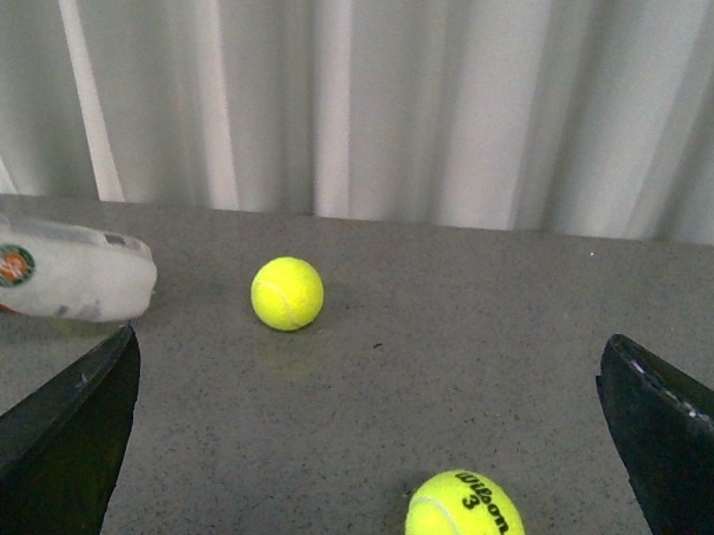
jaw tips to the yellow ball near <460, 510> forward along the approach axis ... 11.2 cm
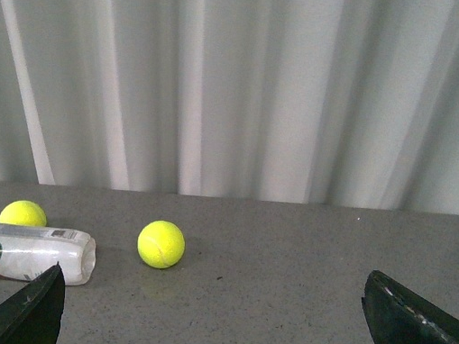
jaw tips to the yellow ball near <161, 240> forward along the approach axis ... 33.0 cm
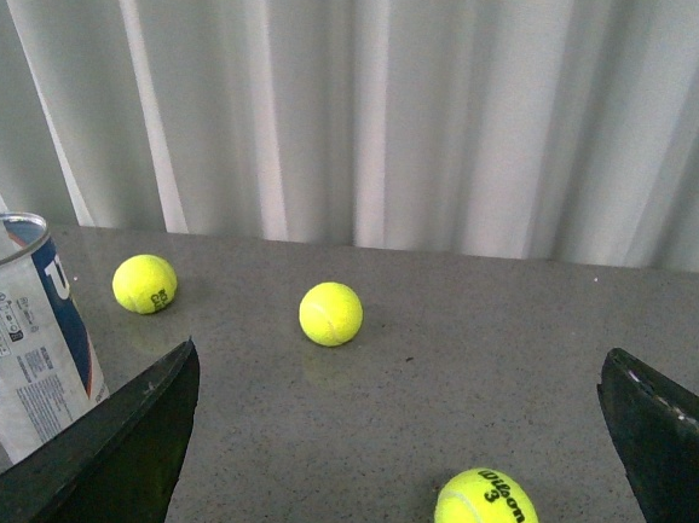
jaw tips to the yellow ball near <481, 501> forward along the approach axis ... 11.2 cm
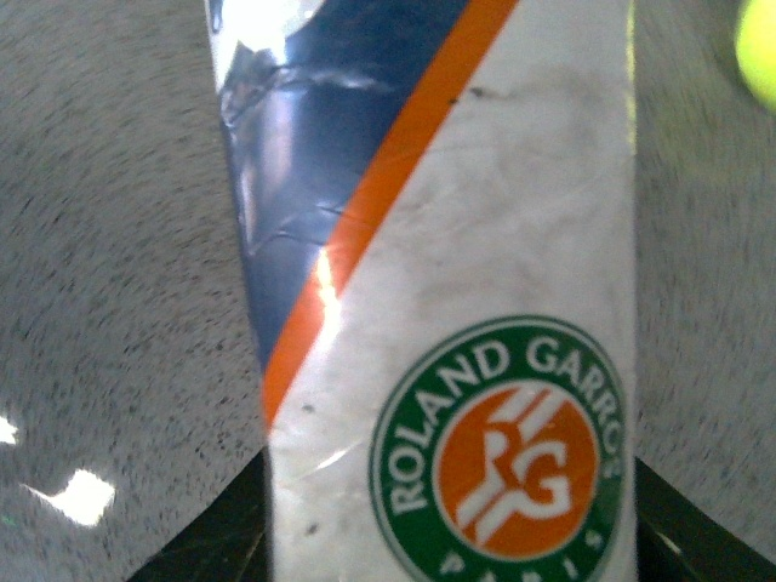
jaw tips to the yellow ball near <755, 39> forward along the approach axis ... 13.8 cm
